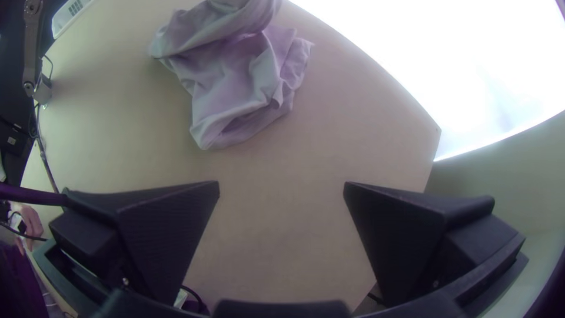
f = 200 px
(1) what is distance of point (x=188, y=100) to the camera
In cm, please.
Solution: 33.9 cm
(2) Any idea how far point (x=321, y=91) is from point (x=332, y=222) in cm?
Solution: 24.9 cm
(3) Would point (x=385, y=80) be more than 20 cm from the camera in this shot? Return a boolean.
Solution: true
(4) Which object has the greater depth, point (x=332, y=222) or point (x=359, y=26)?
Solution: point (x=359, y=26)
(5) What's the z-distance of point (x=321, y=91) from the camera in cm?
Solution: 39.4 cm
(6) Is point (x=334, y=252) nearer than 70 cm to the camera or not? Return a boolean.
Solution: true
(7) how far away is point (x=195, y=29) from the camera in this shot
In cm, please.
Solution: 30.5 cm
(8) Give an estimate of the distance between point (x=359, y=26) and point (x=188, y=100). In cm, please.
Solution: 60.8 cm
